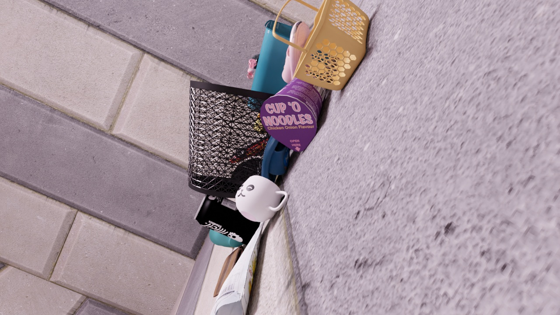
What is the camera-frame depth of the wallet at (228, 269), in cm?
99.3
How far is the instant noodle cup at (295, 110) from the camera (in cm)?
84.5
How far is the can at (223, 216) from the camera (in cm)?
93.8
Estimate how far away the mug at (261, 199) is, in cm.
80.5
